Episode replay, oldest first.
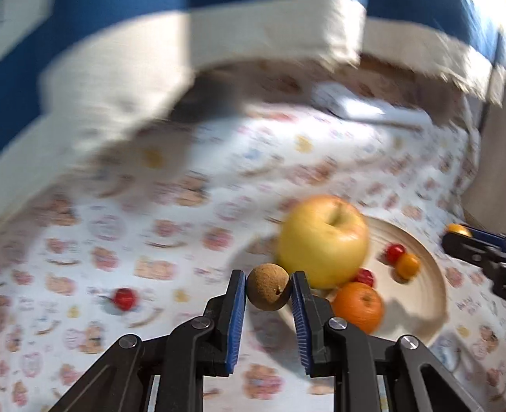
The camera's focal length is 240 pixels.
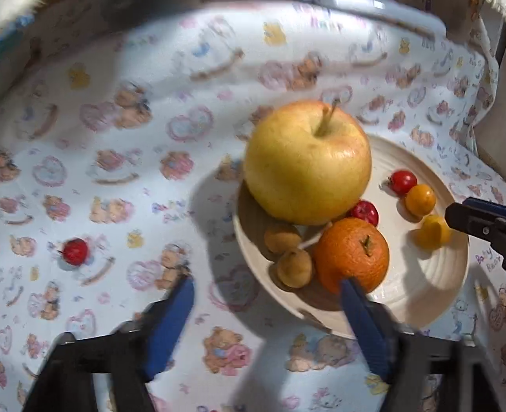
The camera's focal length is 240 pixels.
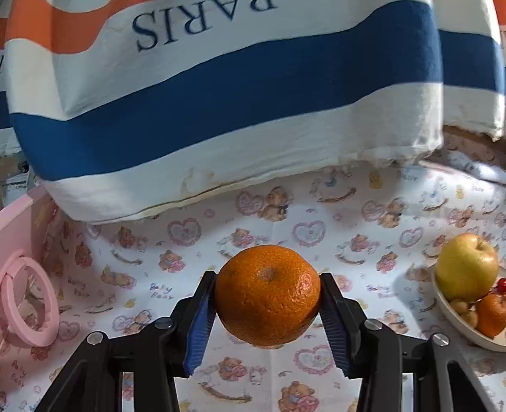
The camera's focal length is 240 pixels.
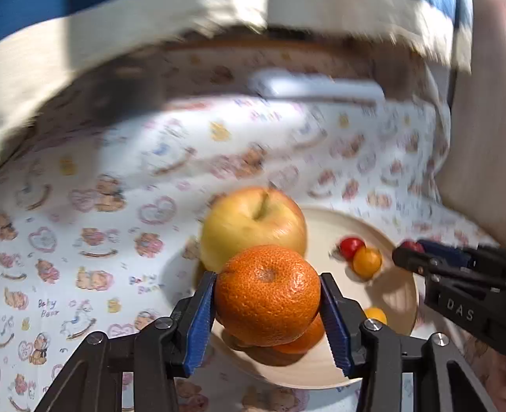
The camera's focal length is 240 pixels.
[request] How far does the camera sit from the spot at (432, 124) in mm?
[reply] 303 millimetres.
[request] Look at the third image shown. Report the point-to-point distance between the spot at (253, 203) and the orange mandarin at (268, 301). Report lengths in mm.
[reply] 153 millimetres.
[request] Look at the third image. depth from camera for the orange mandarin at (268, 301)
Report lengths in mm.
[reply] 89 millimetres.
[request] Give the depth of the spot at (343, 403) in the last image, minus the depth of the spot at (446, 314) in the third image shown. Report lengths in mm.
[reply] -54 millimetres.
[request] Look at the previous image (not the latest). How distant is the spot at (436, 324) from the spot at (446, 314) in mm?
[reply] 20 millimetres.
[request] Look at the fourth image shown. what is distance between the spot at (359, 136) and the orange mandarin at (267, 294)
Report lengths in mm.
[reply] 232 millimetres.
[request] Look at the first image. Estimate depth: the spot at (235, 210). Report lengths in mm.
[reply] 239 millimetres.
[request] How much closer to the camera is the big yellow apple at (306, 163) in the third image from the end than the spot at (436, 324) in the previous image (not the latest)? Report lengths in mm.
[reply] 53 millimetres.
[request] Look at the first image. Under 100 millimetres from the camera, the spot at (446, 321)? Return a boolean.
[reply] False
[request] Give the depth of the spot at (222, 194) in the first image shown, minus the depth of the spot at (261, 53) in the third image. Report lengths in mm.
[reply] 63 millimetres.
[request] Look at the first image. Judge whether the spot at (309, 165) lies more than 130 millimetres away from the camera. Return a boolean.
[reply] True
